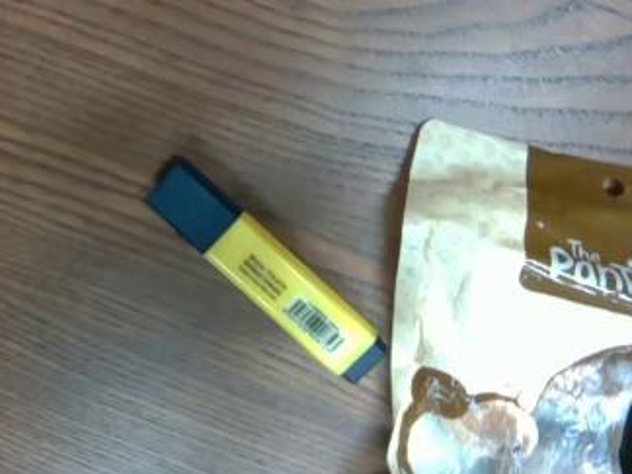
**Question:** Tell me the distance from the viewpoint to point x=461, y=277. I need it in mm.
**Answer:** 245 millimeters

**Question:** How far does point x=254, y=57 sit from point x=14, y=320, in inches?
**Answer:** 6 inches

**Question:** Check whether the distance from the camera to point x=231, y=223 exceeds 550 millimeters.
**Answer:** no

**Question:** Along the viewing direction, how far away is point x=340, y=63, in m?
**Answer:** 0.26 meters

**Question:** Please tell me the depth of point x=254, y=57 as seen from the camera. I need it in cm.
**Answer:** 25 centimeters

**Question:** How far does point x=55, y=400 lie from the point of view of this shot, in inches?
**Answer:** 11 inches

